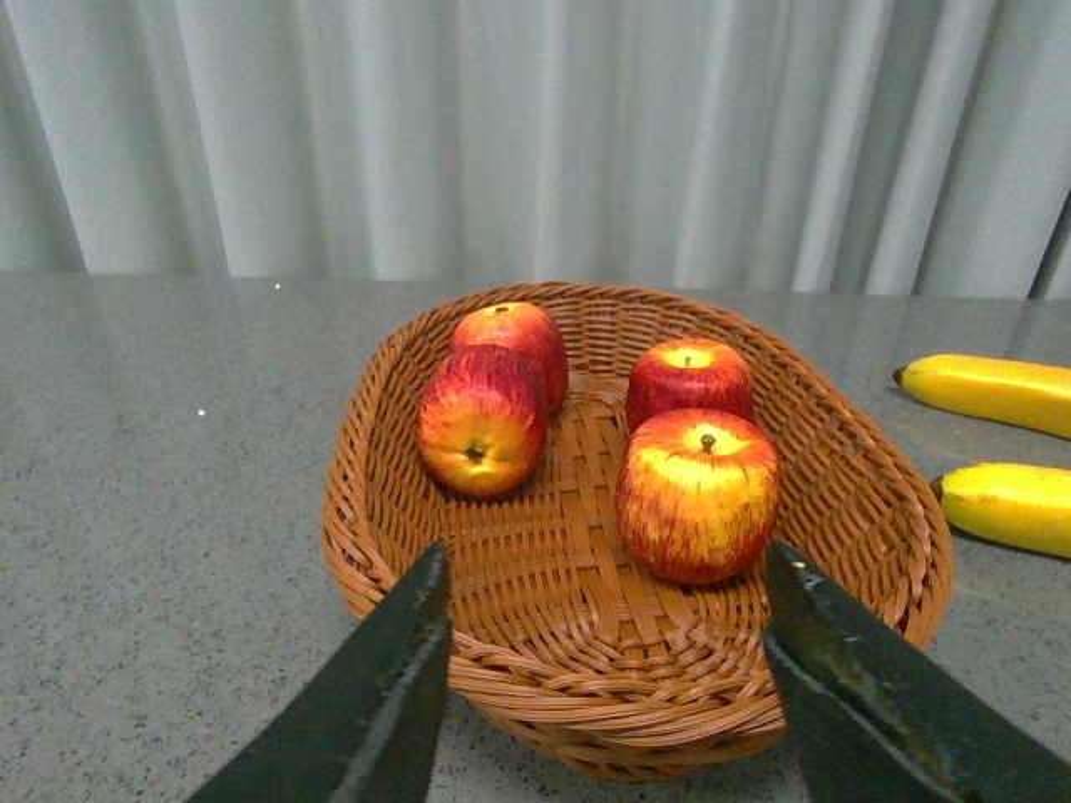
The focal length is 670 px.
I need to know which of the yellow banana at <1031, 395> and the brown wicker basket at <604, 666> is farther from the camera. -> The yellow banana.
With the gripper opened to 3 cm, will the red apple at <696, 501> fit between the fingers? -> No.
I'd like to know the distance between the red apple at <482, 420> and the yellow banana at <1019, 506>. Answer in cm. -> 26.3 cm.
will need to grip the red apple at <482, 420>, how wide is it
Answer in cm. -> 6.1 cm.
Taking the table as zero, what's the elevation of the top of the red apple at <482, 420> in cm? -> 7.8 cm.
